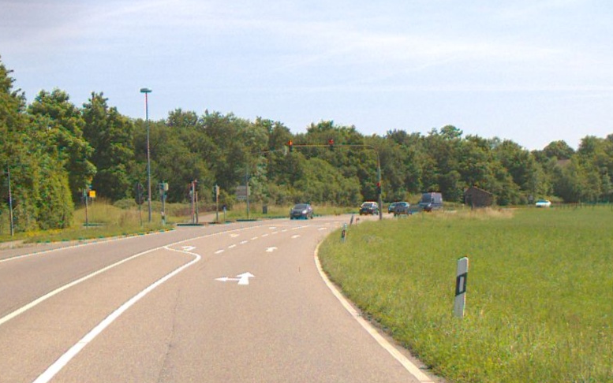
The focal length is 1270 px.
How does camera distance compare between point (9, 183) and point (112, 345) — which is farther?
point (9, 183)

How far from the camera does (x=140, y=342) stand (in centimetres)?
1469

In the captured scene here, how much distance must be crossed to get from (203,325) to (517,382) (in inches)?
273

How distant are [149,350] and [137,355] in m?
0.58

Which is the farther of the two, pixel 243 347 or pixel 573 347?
pixel 243 347

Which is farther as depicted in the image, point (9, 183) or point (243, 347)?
point (9, 183)

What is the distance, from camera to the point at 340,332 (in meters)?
16.3

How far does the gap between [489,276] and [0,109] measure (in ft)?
146

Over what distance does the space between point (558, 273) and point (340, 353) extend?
14.3 m

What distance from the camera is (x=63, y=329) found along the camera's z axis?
16204mm

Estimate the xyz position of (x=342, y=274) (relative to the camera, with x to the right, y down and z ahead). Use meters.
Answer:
(0.76, 1.68, 27.06)

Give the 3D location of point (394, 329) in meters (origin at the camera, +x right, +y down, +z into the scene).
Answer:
(1.13, 1.69, 16.46)

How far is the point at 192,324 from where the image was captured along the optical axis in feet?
56.2

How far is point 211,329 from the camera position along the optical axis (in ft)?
53.7

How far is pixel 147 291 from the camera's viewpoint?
24.0m

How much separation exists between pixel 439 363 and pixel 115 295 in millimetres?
11140

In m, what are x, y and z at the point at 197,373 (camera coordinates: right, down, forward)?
(-1.03, 1.64, 11.95)

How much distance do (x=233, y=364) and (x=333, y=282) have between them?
560 inches

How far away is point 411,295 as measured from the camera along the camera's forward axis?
19586 mm

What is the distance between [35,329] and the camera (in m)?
16.3

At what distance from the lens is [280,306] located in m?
20.2

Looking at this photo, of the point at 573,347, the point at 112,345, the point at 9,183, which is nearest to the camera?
the point at 573,347

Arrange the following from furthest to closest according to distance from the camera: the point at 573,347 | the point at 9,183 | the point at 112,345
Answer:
the point at 9,183 → the point at 112,345 → the point at 573,347
